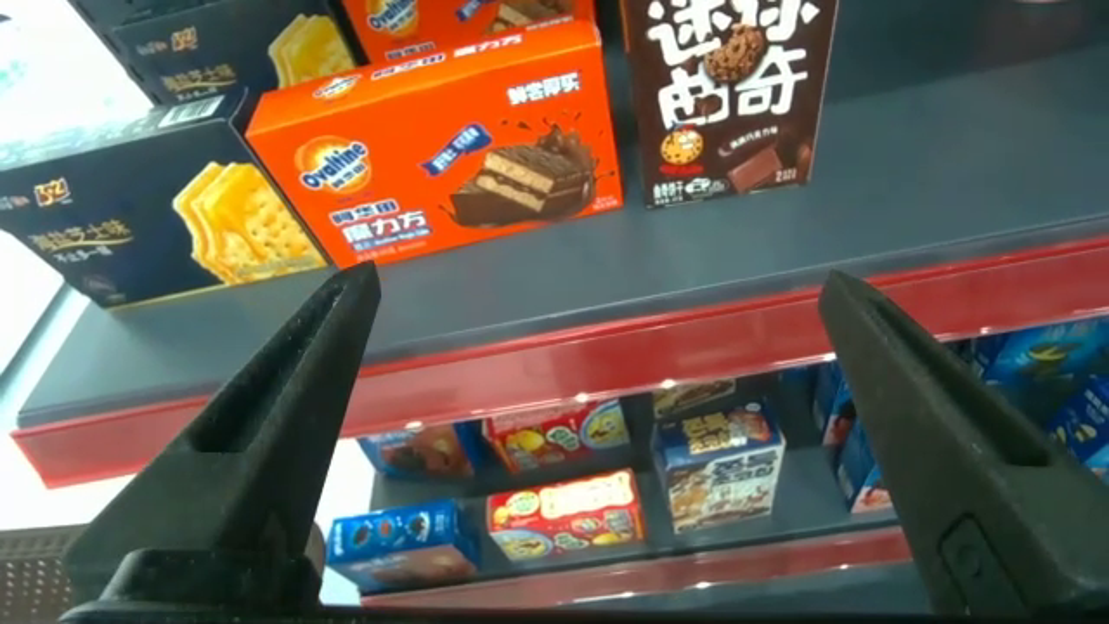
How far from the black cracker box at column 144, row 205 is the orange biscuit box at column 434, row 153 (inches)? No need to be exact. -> Looks like 7in.
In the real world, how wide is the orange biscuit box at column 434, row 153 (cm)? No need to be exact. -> Close to 10cm.
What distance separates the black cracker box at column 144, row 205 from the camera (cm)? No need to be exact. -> Roughly 31cm.
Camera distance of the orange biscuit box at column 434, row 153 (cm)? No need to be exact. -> Depth: 28cm.
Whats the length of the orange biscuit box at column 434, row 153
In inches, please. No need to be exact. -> It's about 7in long.
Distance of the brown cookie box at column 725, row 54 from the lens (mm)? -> Approximately 255mm.
